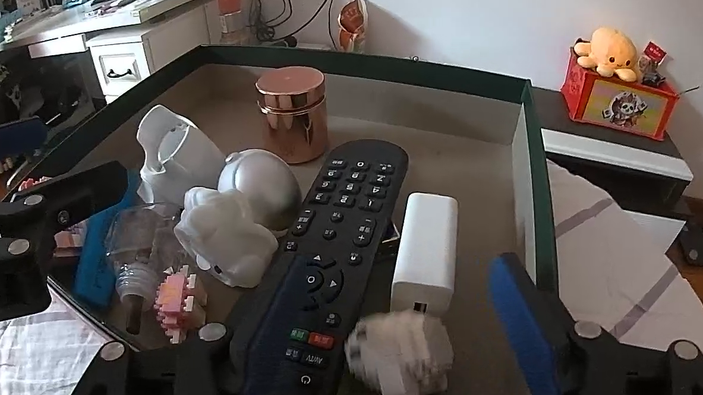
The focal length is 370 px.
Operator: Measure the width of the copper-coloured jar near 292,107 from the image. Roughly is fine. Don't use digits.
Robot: Four centimetres.
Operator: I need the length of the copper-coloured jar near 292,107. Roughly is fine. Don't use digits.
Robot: Six centimetres.
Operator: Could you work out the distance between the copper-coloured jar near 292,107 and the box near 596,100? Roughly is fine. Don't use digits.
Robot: Ninety-three centimetres.
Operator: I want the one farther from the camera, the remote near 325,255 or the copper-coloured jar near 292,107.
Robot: The copper-coloured jar.
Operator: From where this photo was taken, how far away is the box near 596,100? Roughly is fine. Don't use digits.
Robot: Ninety centimetres.
